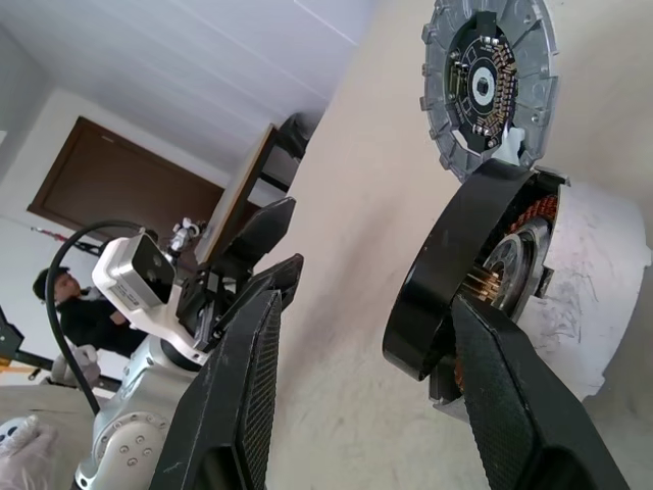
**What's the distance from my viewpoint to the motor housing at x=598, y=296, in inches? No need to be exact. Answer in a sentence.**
I'd say 4 inches.

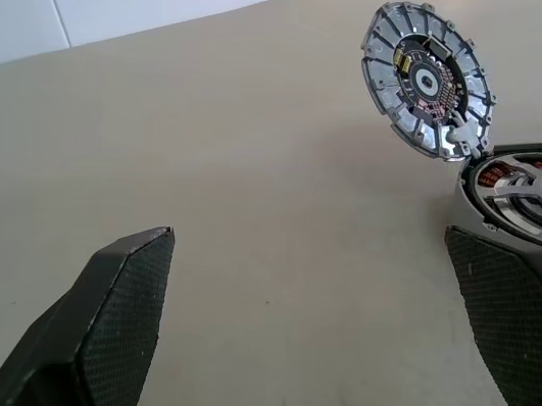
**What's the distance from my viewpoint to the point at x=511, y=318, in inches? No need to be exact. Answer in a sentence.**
I'd say 3 inches.

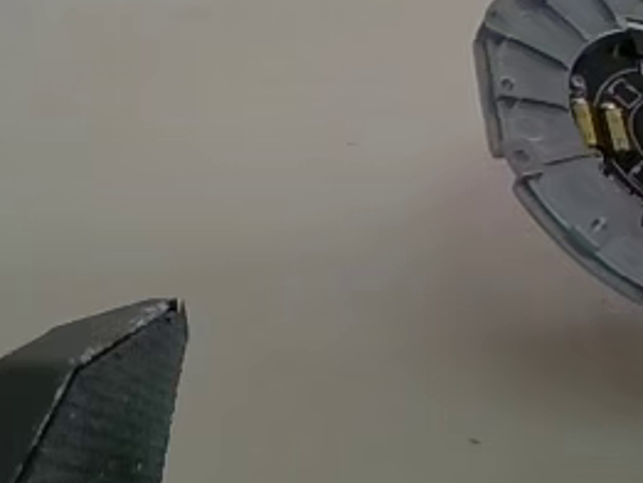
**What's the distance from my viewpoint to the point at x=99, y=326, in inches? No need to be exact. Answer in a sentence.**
I'd say 4 inches.

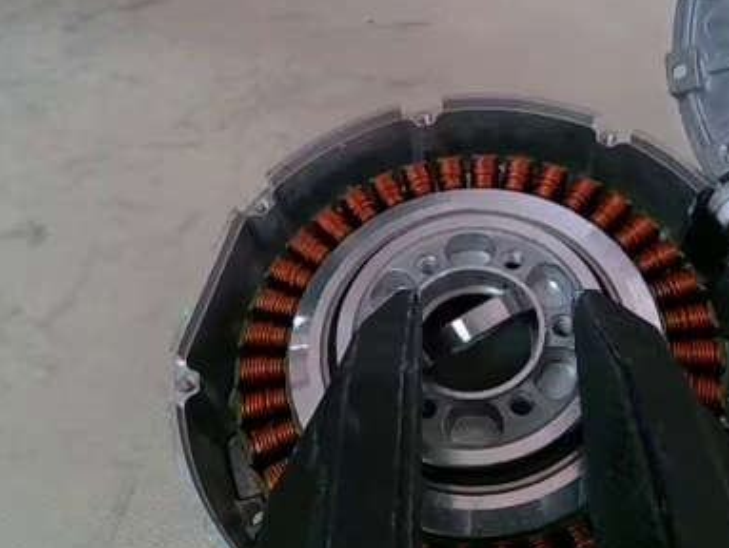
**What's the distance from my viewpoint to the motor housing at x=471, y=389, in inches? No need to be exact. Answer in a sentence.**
I'd say 4 inches.

